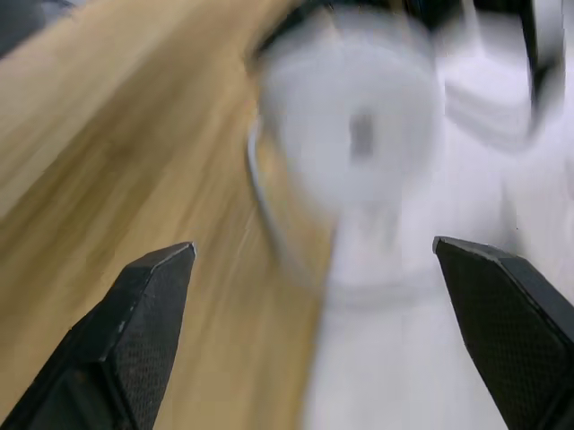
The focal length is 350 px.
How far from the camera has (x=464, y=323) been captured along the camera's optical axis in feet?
0.284

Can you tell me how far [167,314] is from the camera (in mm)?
78

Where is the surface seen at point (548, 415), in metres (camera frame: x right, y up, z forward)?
(0.045, -0.035, 0.061)

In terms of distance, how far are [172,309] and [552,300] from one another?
0.078m

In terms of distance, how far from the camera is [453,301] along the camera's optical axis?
0.308 ft

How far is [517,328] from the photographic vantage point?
66 mm

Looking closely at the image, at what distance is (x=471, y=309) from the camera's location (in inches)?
3.27

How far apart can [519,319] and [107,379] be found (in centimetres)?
7.4

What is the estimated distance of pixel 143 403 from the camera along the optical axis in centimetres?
6.5

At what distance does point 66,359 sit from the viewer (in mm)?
56

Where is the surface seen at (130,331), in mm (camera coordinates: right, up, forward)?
(-28, -21, 62)

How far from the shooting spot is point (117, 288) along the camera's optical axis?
69 millimetres

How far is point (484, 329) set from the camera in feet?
0.253

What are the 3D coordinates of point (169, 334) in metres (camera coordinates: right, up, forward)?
(-0.027, -0.027, 0.079)
